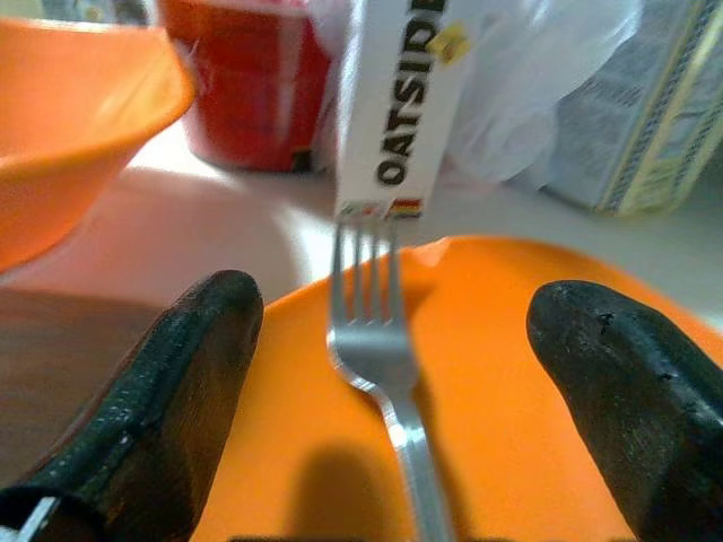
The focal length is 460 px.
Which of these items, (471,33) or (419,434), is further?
(471,33)

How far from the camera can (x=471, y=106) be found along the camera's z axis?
0.197 meters

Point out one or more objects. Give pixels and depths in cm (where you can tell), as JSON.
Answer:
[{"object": "orange plate", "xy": [497, 373]}, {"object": "fork", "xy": [384, 338], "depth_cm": 14.2}]

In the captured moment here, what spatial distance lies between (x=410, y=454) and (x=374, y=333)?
4.0 cm

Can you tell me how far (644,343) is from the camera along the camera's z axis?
2.76 inches

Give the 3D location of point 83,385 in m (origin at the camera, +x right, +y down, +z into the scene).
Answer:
(-0.079, 0.035, 0.128)

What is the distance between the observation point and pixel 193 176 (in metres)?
0.235

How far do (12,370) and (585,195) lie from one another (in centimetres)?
26.2

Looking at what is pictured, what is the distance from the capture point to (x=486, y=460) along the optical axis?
12.1 cm

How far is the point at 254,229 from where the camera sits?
8.02 inches

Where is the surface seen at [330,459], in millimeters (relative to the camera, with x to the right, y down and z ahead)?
(-8, 50, 115)

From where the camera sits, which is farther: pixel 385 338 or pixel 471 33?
pixel 471 33

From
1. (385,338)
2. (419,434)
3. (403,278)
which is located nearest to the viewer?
(419,434)

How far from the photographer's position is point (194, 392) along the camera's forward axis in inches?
2.66

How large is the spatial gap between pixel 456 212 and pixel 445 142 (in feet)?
0.143

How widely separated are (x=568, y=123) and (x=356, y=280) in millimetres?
157

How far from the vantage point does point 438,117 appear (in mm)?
193

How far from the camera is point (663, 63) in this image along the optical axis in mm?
206
